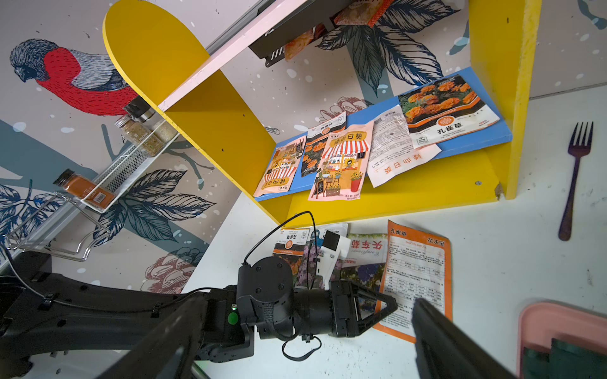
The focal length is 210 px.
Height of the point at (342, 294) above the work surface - 12.1 centimetres
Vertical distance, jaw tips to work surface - 33.0 centimetres
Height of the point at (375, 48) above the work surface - 19.3 centimetres
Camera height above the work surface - 41.9 centimetres
